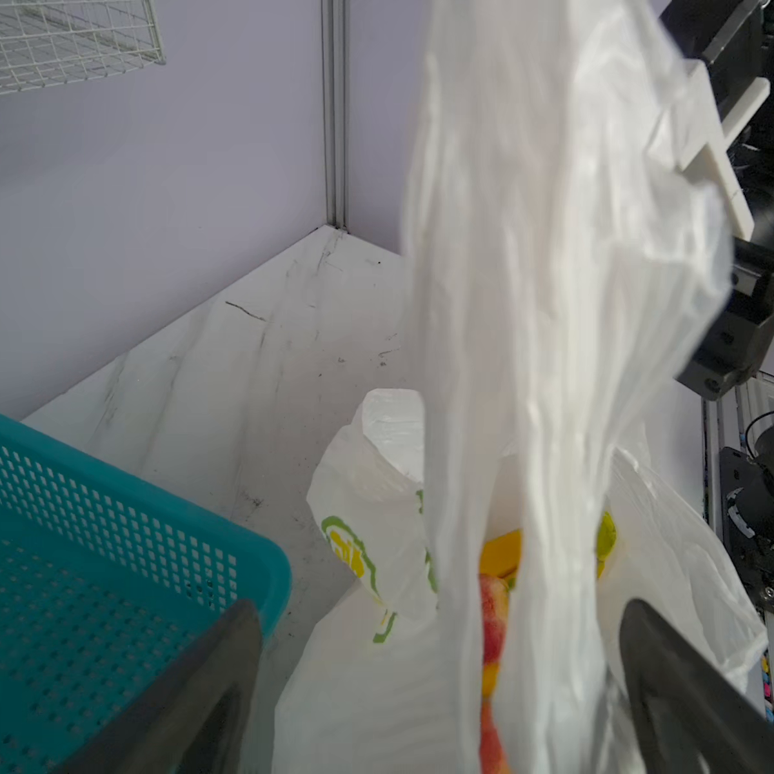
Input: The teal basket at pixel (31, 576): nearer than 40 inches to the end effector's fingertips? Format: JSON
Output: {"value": true}
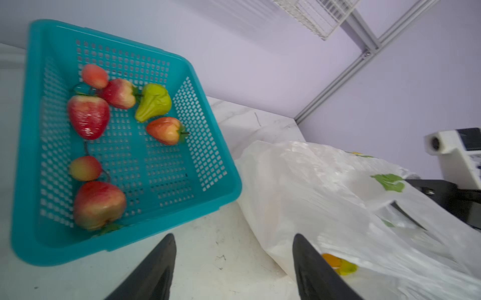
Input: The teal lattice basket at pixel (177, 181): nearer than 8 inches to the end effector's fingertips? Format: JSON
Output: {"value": false}
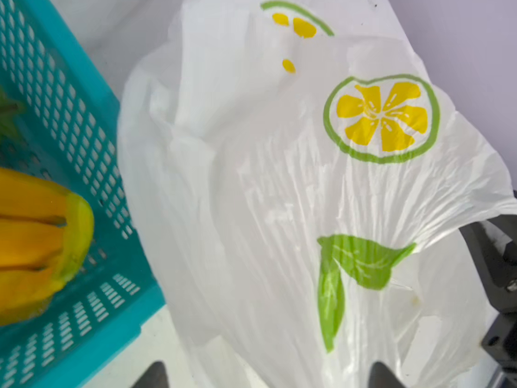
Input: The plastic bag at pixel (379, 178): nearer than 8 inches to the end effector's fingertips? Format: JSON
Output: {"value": true}
